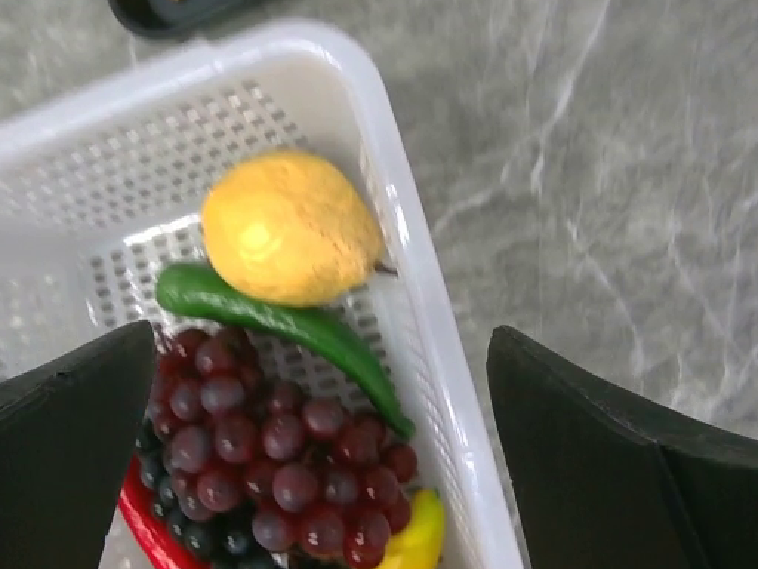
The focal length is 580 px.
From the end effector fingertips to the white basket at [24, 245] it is 25.0 centimeters.
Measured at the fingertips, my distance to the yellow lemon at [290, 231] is 10.5 centimeters.
